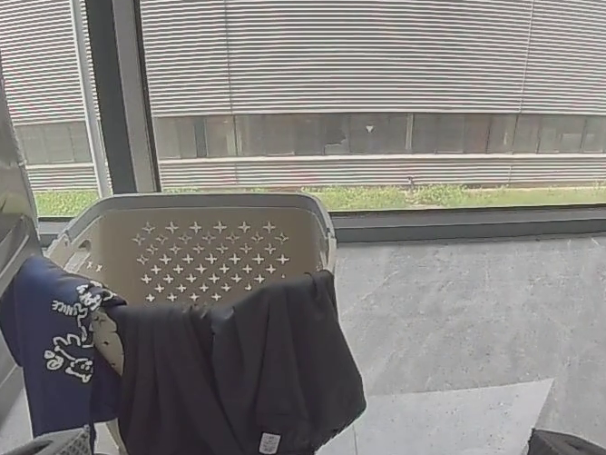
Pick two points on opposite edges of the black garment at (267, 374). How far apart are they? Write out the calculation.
True size ≈ 16.4 cm
Endpoints: (216, 389), (350, 352)
Size in the image = √((350 − 216)² + (389 − 352)²) = 139 px
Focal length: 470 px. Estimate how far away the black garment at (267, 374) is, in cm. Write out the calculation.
Distance = focal length × true size ÷ size in the image = 470 × 16.4 ÷ 139 = 55.5 cm
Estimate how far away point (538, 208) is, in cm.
135.7
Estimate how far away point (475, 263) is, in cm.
118.2
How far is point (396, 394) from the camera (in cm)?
80.5
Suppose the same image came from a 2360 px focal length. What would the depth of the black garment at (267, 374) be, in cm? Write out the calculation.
Distance = focal length × true size ÷ size in the image = 2360 × 16.4 ÷ 139 = 278.4 cm
